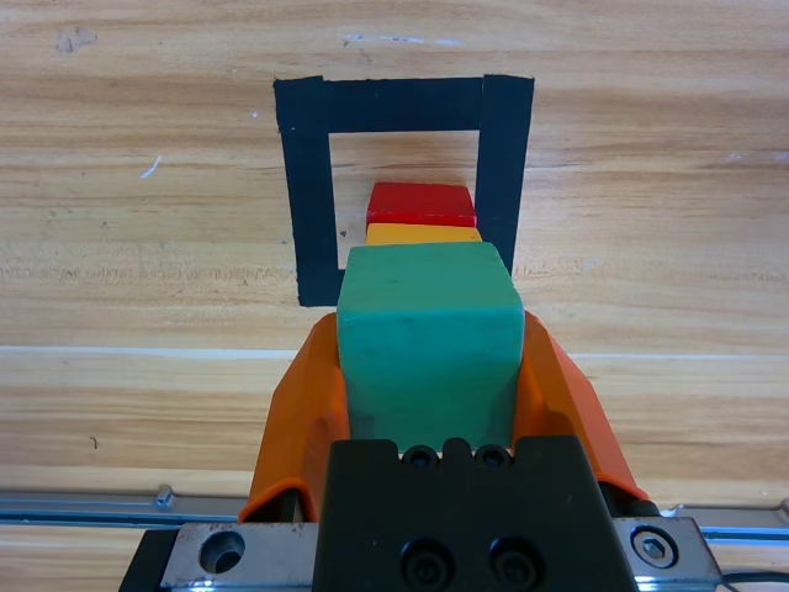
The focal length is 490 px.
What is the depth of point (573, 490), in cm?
7.1
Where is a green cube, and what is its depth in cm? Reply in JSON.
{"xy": [432, 317], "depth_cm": 10.5}
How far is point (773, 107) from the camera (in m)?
0.189
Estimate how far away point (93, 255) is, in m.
0.232
